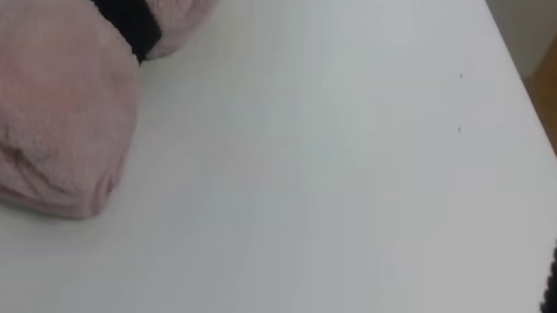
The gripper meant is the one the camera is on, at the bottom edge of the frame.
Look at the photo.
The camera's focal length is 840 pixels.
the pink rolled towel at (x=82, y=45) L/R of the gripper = left
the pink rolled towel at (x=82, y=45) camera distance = 36.9 cm
